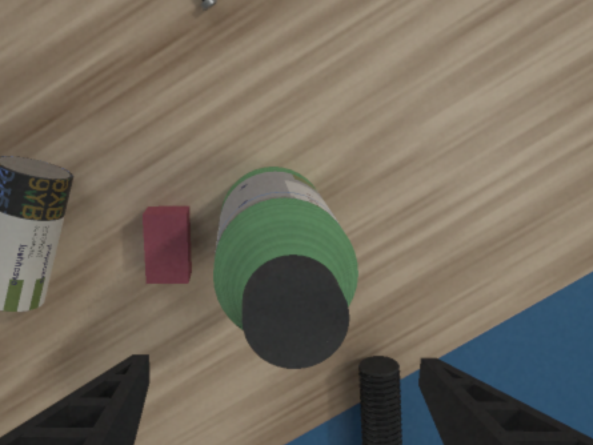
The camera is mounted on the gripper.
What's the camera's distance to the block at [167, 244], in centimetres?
Roughly 26.1 cm.
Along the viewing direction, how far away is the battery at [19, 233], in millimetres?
Roughly 238 mm.
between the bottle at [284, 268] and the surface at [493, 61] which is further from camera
The surface at [493, 61].
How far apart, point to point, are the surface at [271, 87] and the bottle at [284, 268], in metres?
Roughly 0.127 m.
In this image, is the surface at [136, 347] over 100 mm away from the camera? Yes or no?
Yes.
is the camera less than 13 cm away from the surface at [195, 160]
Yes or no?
No.
